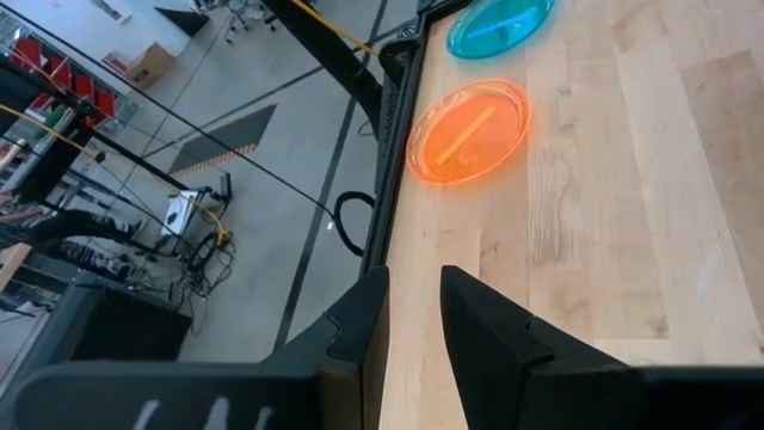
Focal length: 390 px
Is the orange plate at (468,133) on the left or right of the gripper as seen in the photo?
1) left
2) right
2)
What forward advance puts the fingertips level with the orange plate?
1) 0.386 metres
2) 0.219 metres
1)
